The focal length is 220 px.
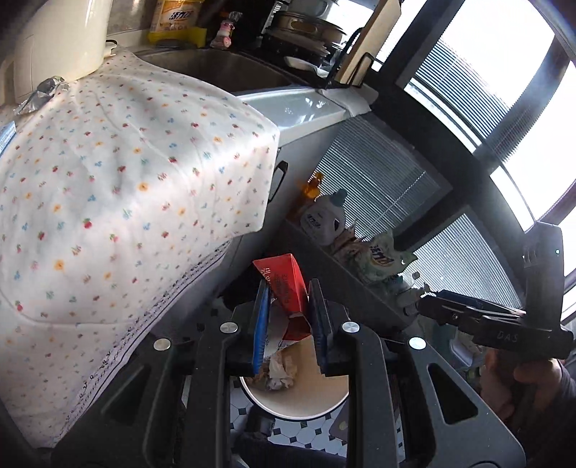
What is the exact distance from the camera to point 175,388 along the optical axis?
52mm

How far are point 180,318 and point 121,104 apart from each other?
598mm

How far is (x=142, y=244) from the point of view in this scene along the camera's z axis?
0.156 metres

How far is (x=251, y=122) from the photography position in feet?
0.773

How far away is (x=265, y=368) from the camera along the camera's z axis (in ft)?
1.564

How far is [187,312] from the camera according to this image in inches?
24.28

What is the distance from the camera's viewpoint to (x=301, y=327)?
116 millimetres

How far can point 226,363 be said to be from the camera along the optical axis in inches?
2.39

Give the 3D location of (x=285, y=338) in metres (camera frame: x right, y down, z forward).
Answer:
(-0.001, 0.064, 0.121)

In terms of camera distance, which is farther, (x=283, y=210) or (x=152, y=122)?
(x=283, y=210)

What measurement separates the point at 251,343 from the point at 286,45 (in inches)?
24.89

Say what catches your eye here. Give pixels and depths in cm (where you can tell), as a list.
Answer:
- foil wrapper (40, 95)
- bin (298, 407): 32.5 cm
- red carton (286, 284): 11.5 cm

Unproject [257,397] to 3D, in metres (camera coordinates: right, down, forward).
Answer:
(-0.051, 0.290, 0.301)

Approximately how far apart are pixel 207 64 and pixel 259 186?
473mm

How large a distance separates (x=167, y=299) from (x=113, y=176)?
0.809ft

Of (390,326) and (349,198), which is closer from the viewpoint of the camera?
(349,198)

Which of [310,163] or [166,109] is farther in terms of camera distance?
[310,163]

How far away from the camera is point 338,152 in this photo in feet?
2.554
